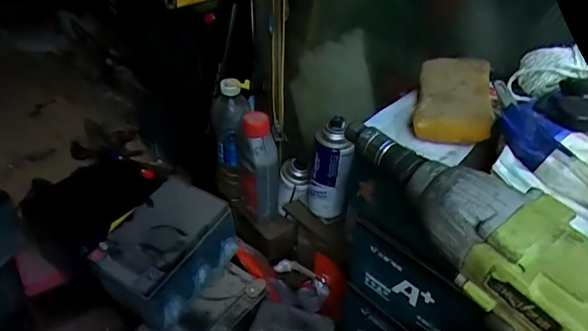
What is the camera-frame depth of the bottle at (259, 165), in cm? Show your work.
Opposite edges: (257, 110), (260, 220)
Actual size parallel to the image plane ~ 18.3 cm
Size in pixels = sqrt((260 - 257)**2 + (220 - 110)**2) = 110 px
Focal length ~ 480 px
Depth = focal length * actual size / size in pixels = 480 * 18.3 / 110 = 79.9 cm
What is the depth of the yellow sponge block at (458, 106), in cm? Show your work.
Opposite edges: (456, 57), (456, 144)
Actual size parallel to the image plane ~ 7.2 cm
Size in pixels = 144 - 57 = 87 px
Depth = focal length * actual size / size in pixels = 480 * 7.2 / 87 = 39.7 cm
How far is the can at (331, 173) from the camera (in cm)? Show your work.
Opposite edges: (338, 115), (323, 219)
Actual size parallel to the image plane ~ 16.0 cm
Size in pixels = sqrt((338 - 323)**2 + (219 - 115)**2) = 105 px
Depth = focal length * actual size / size in pixels = 480 * 16.0 / 105 = 73.1 cm
